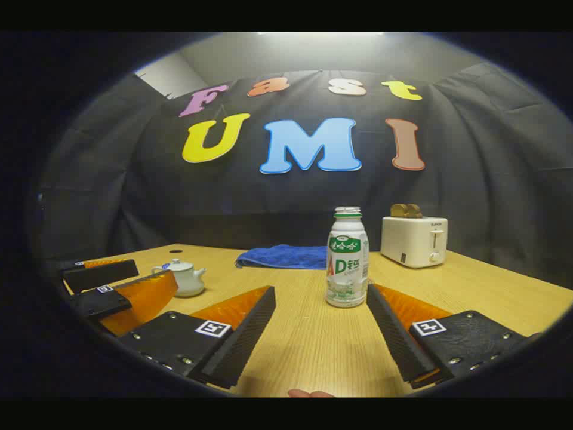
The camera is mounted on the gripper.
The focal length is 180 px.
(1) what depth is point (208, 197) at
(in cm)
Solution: around 73.6cm
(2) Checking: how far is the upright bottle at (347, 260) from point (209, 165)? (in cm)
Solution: around 74.4cm
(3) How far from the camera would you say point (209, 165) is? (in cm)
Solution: around 73.5cm
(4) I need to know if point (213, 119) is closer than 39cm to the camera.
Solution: no
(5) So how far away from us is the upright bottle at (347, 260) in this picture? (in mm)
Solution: around 242mm
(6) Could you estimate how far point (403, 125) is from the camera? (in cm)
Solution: around 54.8cm
